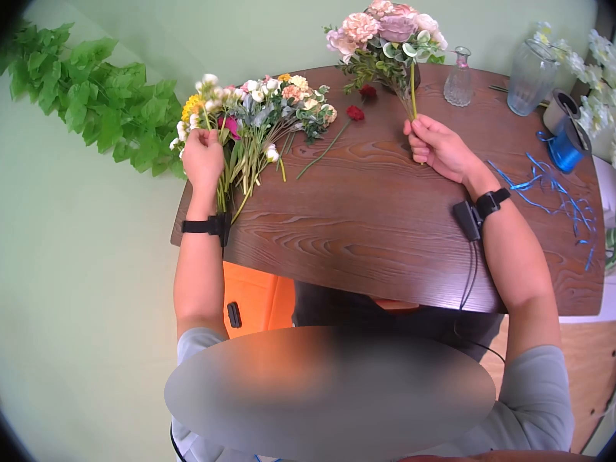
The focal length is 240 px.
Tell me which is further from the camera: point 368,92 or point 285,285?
point 285,285

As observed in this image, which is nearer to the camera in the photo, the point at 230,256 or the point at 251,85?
the point at 251,85

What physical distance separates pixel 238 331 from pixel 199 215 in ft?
2.258

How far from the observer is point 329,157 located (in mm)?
497

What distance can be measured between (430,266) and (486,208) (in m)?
0.144

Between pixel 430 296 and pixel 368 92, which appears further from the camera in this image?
pixel 368 92

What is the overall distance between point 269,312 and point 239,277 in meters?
0.185

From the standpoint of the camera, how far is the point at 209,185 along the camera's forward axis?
392 millimetres

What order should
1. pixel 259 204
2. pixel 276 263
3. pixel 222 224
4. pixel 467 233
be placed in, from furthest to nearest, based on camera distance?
pixel 259 204 > pixel 276 263 > pixel 222 224 > pixel 467 233

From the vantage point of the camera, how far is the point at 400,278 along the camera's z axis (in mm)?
390

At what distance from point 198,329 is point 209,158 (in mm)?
290

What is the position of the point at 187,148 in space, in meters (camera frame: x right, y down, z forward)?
(-0.231, -0.157, 0.389)

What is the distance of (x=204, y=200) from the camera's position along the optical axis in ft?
1.274

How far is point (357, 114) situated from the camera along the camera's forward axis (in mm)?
470

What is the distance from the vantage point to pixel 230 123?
1.810 feet

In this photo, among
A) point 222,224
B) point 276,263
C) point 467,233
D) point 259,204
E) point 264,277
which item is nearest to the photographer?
point 467,233

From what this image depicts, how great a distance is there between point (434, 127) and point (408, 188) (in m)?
0.129

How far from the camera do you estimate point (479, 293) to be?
33.2 centimetres

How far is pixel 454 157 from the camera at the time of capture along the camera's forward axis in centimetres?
32.0

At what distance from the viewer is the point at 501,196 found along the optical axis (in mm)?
289

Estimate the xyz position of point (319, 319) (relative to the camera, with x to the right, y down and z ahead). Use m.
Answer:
(0.030, 0.227, 0.577)

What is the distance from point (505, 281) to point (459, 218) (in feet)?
0.448

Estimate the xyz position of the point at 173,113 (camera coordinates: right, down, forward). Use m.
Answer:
(-0.490, -0.425, 0.679)
